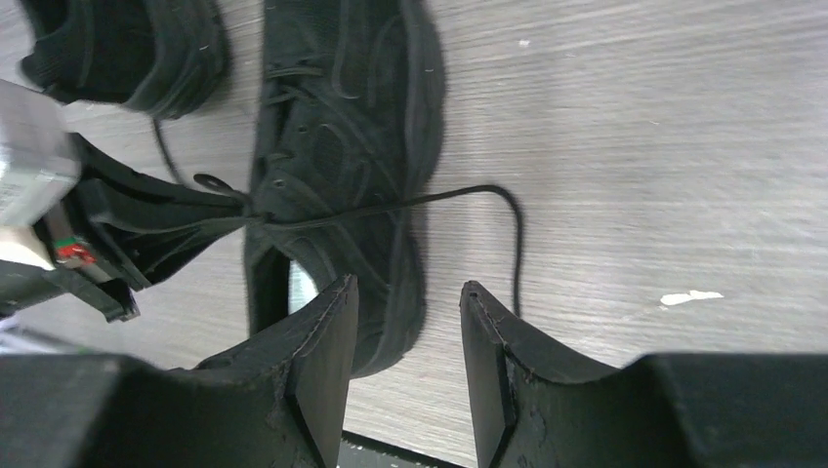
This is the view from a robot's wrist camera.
(1) How far laterally do the gripper fingers have to travel to be aligned with the shoe near (133,54)?
A) left: 184 mm
B) right: 184 mm
Solution: A)
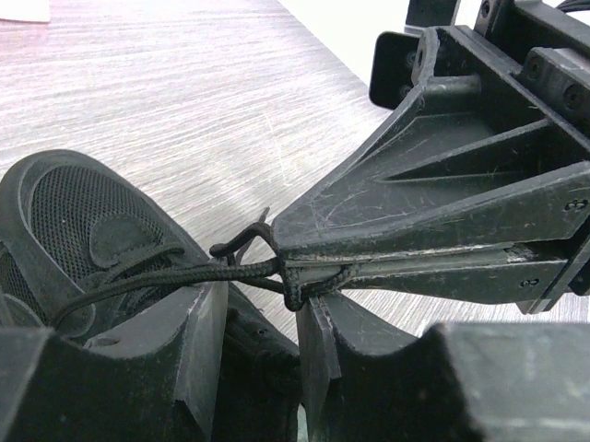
(2) How far laterally do the gripper fingers have to travel to be aligned with the shoe near (80,237)?
A) left: 76 mm
B) right: 76 mm
Solution: A)
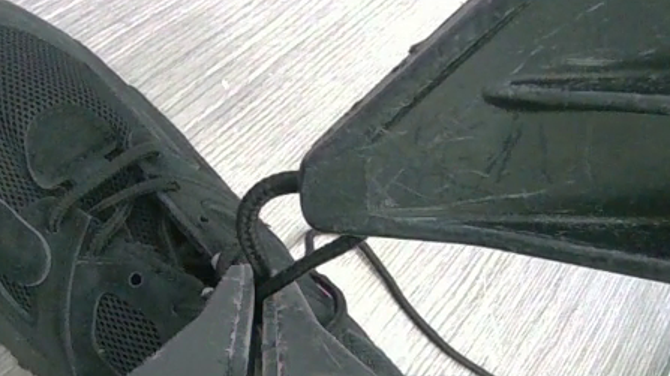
(3) How far laterally do the gripper fingers have to travel to be aligned with the shoe near (62,201)?
A) left: 57 mm
B) right: 57 mm
Solution: A)
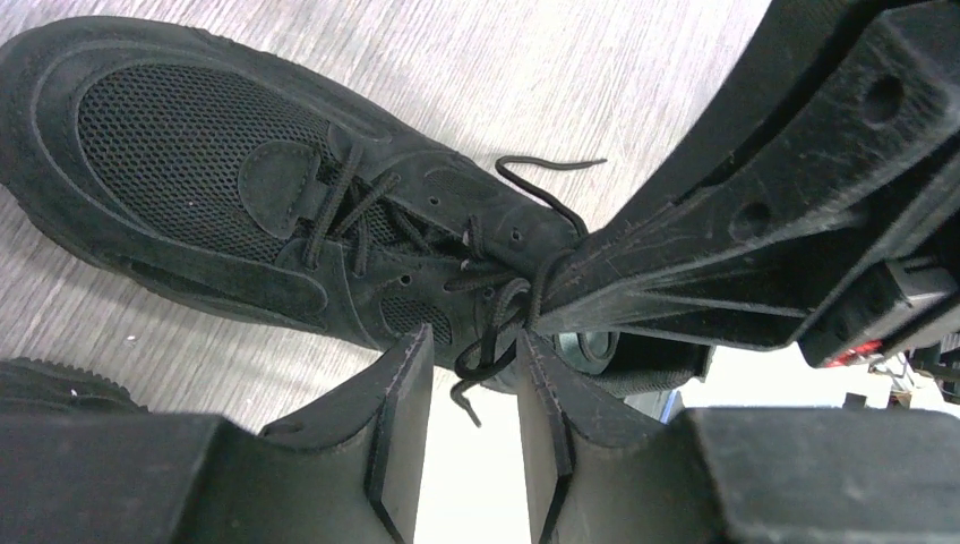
(4) How far laterally do the gripper fingers have to travel to be aligned with the shoe near (211,172)?
A) right: 73 mm
B) left: 73 mm
Solution: B)
